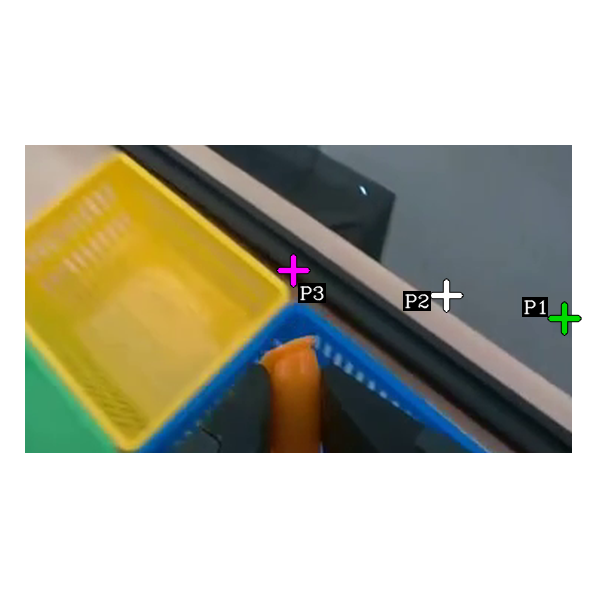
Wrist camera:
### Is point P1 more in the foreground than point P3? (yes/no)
No.

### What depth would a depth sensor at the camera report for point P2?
123 cm.

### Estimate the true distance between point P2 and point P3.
99 cm.

